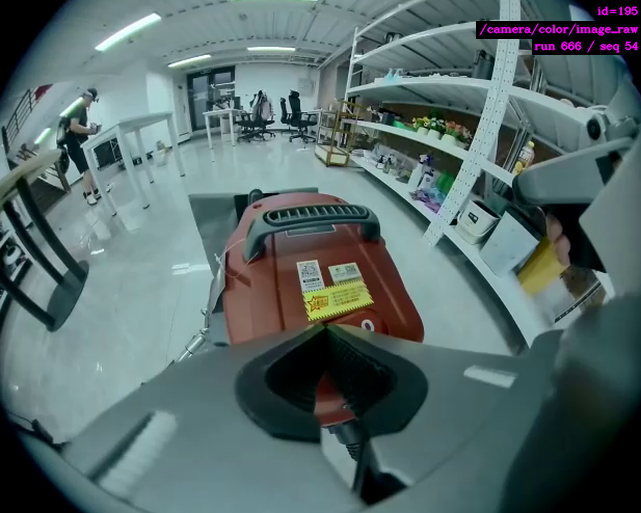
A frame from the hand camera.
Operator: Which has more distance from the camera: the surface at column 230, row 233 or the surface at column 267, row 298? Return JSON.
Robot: {"result": "surface at column 230, row 233"}
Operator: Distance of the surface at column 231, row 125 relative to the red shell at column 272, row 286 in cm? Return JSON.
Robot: {"result_cm": 364.0}
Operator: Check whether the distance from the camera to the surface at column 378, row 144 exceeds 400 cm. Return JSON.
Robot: {"result": false}
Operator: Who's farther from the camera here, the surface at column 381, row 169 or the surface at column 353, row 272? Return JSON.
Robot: {"result": "surface at column 381, row 169"}
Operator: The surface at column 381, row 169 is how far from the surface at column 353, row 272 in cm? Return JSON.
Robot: {"result_cm": 157.4}
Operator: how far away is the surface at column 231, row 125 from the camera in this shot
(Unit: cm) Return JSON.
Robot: {"result_cm": 216.4}
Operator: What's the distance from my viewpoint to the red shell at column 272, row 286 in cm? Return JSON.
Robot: {"result_cm": 13.1}
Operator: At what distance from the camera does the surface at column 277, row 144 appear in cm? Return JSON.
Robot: {"result_cm": 259.5}
